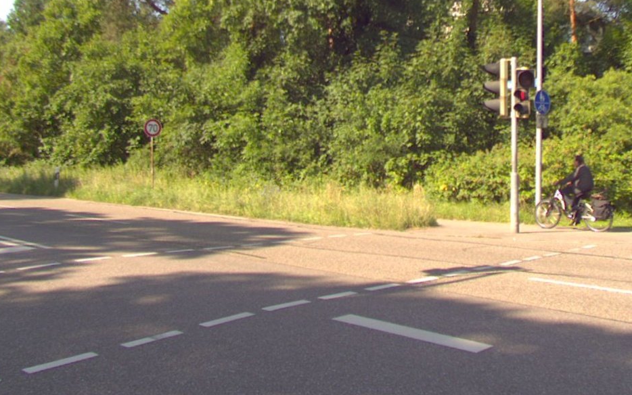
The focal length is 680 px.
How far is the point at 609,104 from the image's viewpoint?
19.7m

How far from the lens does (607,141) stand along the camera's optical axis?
61.0ft

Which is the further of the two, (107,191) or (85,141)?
(85,141)

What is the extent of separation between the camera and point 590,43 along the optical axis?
3237cm

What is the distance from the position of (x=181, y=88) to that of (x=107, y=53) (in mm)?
9784

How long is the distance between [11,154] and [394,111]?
2972 centimetres

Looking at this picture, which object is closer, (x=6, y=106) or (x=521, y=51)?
(x=521, y=51)

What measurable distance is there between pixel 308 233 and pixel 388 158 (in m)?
7.94

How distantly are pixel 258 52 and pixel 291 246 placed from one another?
71.4 ft

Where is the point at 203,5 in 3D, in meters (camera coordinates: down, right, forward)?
(-9.89, -5.95, 35.50)

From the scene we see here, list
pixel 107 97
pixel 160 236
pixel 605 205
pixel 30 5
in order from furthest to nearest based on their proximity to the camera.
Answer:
pixel 30 5 > pixel 107 97 > pixel 605 205 > pixel 160 236

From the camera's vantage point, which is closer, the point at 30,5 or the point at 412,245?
the point at 412,245

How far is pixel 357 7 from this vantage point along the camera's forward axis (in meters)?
27.7

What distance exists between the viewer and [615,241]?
12.4m

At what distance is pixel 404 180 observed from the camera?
2041cm

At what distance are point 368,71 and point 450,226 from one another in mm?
8973

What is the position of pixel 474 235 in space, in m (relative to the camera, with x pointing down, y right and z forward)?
(0.73, 3.21, 13.56)

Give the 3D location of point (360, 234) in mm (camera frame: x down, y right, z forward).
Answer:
(715, 929, 13831)

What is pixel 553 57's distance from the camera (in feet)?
81.8

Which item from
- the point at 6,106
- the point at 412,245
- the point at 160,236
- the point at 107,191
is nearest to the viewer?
the point at 412,245

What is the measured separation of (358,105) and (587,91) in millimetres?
7233

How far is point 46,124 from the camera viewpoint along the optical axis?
47.1 meters

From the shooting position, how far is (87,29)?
4126cm
